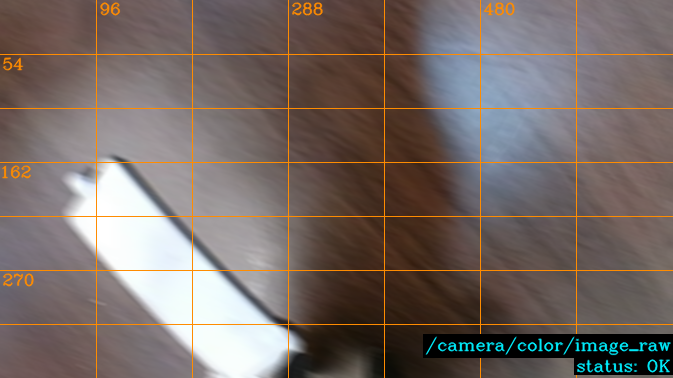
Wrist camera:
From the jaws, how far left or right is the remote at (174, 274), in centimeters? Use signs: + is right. -3.8
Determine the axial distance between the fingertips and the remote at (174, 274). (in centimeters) 1.3
